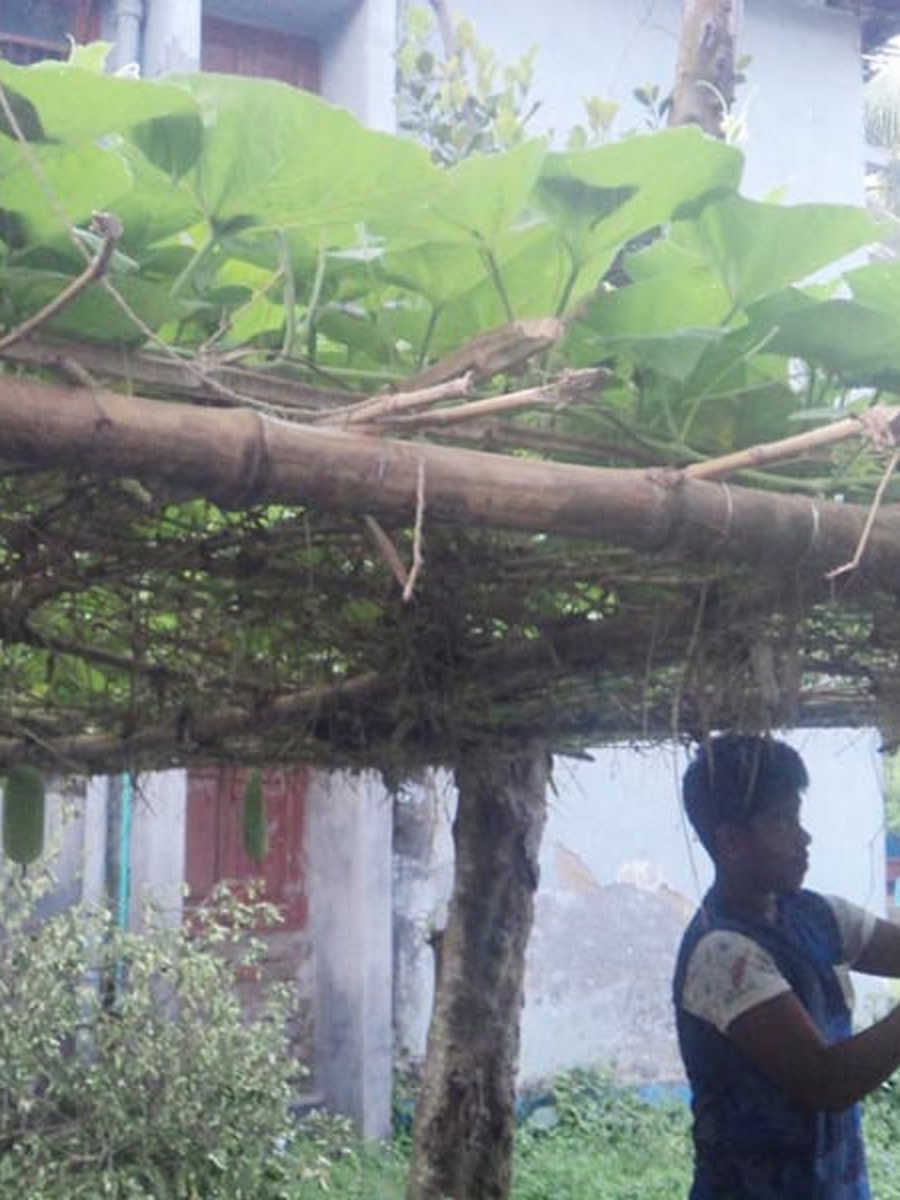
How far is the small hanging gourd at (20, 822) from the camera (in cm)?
382.6
